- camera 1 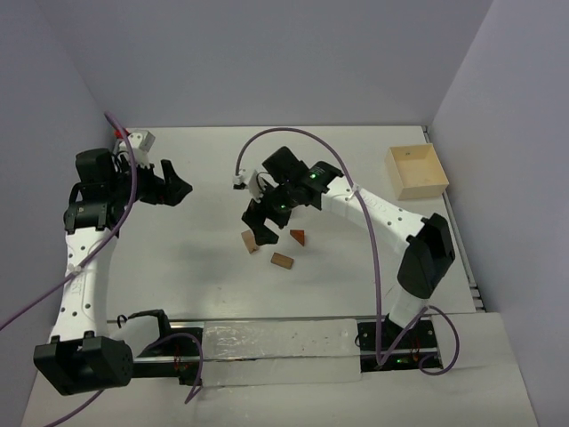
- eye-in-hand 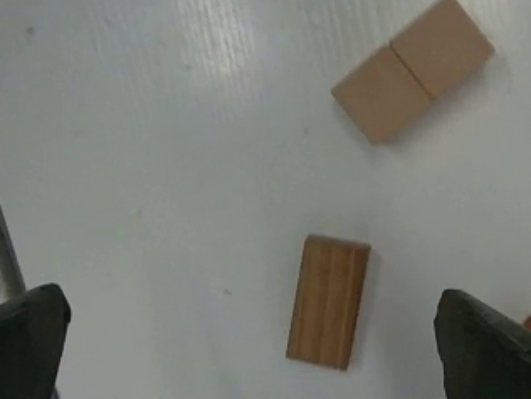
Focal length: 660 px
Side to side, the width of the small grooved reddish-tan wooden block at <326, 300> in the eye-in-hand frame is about 1.2 in.
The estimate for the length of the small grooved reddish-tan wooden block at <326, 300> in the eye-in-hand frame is 2.4 in.
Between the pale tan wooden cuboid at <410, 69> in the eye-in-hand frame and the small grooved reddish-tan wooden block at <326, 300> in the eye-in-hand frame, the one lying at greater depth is the small grooved reddish-tan wooden block.
